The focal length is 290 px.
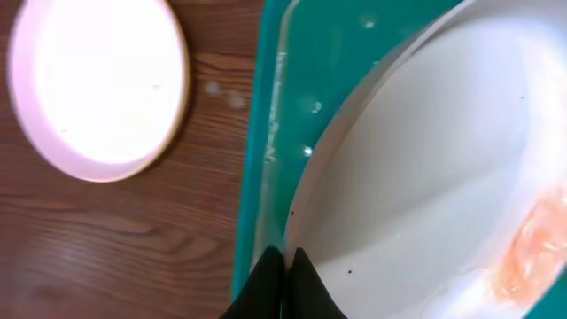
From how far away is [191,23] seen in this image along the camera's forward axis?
24.7cm

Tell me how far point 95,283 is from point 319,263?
0.288 meters

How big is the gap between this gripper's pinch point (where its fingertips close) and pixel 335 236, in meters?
0.025

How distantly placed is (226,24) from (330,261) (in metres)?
0.210

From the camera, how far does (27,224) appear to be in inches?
12.21

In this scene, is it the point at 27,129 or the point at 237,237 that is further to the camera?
the point at 27,129

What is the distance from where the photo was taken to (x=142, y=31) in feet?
0.819

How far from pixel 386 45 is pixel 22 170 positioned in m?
0.383

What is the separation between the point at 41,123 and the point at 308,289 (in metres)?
0.329

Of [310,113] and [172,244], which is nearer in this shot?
[310,113]

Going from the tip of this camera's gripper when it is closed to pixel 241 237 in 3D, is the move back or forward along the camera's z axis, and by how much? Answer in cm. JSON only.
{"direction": "forward", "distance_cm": 13.8}

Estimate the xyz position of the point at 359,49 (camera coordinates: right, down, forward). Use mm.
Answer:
(54, -81, 209)

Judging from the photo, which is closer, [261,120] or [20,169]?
[261,120]

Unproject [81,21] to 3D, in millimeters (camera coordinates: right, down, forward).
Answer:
(-189, -129, 266)

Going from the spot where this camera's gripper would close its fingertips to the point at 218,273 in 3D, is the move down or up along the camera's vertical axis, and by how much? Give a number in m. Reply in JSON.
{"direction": "down", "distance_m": 0.066}

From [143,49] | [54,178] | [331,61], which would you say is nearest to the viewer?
[331,61]

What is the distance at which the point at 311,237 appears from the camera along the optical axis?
4.15 inches

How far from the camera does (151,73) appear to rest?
0.253 m

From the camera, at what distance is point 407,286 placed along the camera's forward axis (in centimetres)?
12.9

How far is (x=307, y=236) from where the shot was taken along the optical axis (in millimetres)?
105

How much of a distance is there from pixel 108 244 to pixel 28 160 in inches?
5.17

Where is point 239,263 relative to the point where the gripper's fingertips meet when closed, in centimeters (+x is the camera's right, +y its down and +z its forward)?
(-3.6, 5.0, 13.9)

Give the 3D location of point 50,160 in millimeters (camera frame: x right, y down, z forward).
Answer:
(-219, 0, 266)

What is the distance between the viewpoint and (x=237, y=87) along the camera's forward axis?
9.39 inches

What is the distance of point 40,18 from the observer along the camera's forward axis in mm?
263

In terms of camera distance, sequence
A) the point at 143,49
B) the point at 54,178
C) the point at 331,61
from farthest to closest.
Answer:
1. the point at 54,178
2. the point at 143,49
3. the point at 331,61

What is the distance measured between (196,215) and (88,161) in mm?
120
